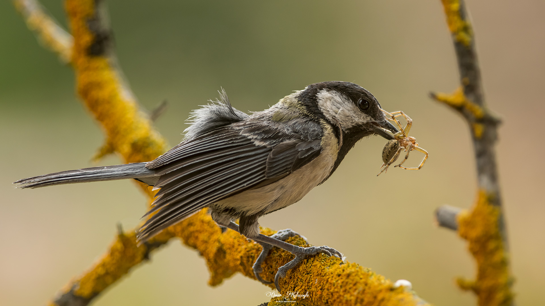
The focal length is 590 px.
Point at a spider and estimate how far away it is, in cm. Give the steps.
Location: (400, 144)
Opposite edges: (399, 167), (401, 111)
Span in pixels = sqrt((401 - 399)^2 + (167 - 111)^2) = 56 px
Actual span ≈ 2.0 cm
Distance = focal length * actual span / span in pixels = 590 * 2.0 / 56 = 21.1 cm
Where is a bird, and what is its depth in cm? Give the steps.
Location: (248, 163)
Opposite edges: (19, 187), (395, 127)
Span in pixels = sqrt((395 - 19)^2 + (187 - 127)^2) = 381 px
Actual span ≈ 13.5 cm
Distance = focal length * actual span / span in pixels = 590 * 13.5 / 381 = 20.9 cm
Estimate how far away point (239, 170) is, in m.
0.20
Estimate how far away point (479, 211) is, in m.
0.19
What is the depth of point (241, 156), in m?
0.20
